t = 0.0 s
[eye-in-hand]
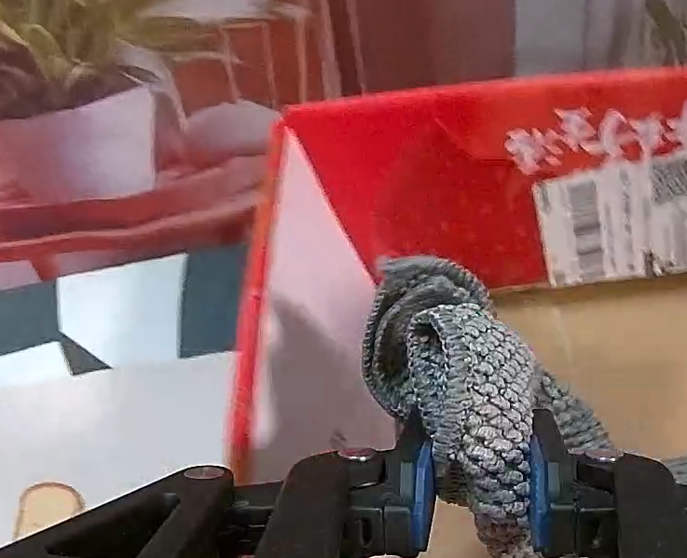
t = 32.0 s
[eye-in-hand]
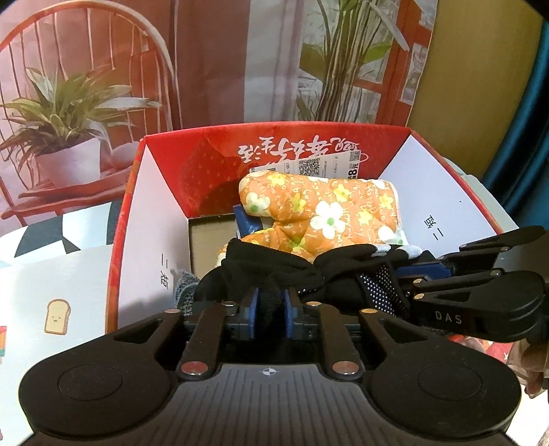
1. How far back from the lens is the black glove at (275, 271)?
15.0 centimeters
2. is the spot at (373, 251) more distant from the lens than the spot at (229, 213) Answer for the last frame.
no
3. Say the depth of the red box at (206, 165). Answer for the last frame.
22.3 centimeters
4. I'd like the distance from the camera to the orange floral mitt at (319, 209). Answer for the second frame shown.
21.3 centimeters
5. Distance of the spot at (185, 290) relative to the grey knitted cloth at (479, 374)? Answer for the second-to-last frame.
27.7 centimeters
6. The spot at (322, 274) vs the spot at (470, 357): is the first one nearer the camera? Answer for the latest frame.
no
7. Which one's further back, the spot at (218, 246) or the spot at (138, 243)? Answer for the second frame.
the spot at (218, 246)
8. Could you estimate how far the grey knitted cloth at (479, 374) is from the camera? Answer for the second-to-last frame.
13.1 centimeters
